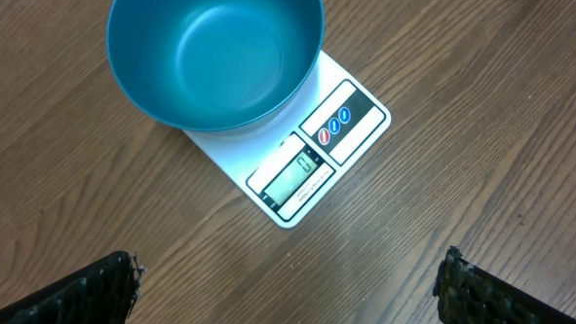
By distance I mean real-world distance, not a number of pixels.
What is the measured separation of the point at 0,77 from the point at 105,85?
0.414 feet

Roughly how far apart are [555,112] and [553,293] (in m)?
0.171

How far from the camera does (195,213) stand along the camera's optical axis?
0.315m

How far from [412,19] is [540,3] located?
0.133 meters

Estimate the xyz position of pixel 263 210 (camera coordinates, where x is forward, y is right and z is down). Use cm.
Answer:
(31.1, -2.4, 4.7)

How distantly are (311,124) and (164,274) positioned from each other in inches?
8.01

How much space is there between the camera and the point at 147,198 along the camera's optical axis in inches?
12.64

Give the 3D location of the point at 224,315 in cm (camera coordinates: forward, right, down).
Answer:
(29.8, -5.9, 14.4)

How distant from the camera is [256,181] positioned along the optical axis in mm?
295

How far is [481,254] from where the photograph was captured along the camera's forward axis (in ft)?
0.956

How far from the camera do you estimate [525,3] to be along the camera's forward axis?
1.073 feet

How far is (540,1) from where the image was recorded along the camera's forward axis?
326 millimetres

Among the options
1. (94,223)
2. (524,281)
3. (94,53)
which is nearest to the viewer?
(524,281)

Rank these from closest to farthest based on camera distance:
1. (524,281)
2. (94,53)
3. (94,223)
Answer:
(524,281) < (94,223) < (94,53)

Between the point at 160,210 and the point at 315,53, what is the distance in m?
0.215

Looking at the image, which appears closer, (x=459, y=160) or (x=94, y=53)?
(x=459, y=160)

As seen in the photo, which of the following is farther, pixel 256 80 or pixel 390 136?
pixel 390 136

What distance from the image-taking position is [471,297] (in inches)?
3.15

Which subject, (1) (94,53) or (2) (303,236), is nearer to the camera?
(2) (303,236)

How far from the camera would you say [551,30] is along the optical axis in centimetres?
32.1

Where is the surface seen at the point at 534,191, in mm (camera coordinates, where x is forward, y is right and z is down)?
(297, 234, 28)

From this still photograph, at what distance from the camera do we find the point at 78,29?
35.9cm

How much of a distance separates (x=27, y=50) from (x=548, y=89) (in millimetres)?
563
